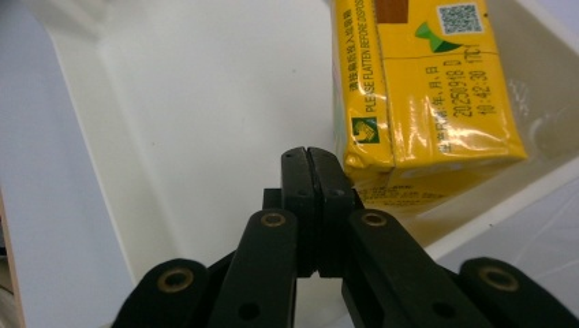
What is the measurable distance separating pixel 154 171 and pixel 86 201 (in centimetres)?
5.5

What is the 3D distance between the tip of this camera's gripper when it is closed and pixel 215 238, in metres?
0.096

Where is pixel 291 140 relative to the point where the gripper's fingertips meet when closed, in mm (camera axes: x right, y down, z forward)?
(-7, -22, 77)

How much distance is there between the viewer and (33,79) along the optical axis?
0.249m

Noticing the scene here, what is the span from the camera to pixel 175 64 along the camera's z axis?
0.730ft

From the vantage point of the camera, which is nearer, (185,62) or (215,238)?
(215,238)

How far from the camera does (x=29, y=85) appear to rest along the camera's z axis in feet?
0.813

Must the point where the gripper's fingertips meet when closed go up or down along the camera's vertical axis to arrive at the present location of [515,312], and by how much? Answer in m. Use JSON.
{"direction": "down", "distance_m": 0.019}

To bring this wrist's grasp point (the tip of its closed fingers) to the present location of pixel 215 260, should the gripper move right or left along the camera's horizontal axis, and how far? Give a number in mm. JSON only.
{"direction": "left", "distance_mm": 53}

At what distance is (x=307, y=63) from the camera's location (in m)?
0.203

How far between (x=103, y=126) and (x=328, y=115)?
0.151 meters

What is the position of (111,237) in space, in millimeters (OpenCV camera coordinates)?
(-117, 48, 195)

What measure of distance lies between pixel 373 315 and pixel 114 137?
199 millimetres

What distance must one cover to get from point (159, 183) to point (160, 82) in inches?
3.07

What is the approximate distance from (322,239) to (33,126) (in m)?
0.268

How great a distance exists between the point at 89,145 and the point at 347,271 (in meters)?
0.180

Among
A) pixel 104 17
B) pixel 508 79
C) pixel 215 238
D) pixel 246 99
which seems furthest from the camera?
pixel 104 17

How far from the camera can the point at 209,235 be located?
18.2 centimetres

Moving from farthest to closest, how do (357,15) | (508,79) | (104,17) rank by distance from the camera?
1. (104,17)
2. (508,79)
3. (357,15)

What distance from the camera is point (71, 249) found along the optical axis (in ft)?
0.650

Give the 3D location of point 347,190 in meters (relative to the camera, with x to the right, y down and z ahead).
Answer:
(0.016, 0.007, 0.079)

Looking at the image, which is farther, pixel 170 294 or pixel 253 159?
pixel 253 159

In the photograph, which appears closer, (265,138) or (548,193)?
(548,193)

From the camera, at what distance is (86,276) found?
191 mm

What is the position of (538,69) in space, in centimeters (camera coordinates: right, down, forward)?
(9.1, -3.4, 10.7)

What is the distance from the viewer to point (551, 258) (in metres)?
0.146

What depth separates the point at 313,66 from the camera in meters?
0.201
